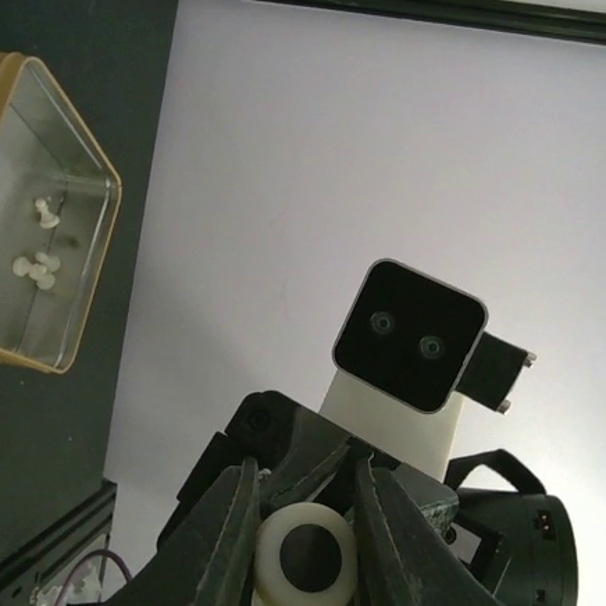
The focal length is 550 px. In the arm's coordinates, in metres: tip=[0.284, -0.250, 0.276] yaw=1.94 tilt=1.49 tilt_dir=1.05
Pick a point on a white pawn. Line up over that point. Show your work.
White pawn: pixel (46, 218)
Where the gripper would land: left of the picture
Gap right in the picture: about 0.160 m
Gap up in the picture: about -0.329 m
Picture right, in the arm's axes = (cos(yaw), sin(yaw)) = (cos(1.94), sin(1.94)) = (-0.361, 0.933)
Picture up, in the arm's axes = (-sin(yaw), cos(yaw)) = (-0.933, -0.361)
Move = gap right * picture right + gap up * picture up = 0.160 * (-0.361, 0.933) + (-0.329) * (-0.933, -0.361) = (0.249, 0.268) m
New position = tip + move = (0.284, -0.250) + (0.249, 0.268) = (0.533, 0.018) m
Distance to move = sqrt(0.249^2 + 0.268^2) = 0.366 m
Lined up before moving (within 0.02 m)? 0.366 >= 0.02, so no
